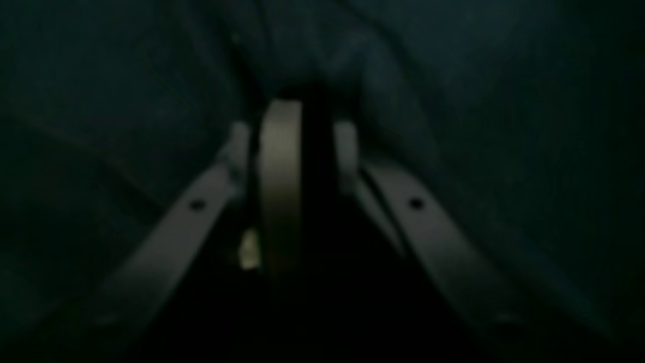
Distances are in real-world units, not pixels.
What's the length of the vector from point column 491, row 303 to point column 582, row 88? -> 3in
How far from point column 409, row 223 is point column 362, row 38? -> 2in
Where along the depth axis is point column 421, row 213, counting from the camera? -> 3in
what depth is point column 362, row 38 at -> 5in
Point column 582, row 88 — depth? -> 5in
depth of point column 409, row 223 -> 3in
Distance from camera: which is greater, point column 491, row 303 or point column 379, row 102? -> Point column 379, row 102
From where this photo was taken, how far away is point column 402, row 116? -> 5in
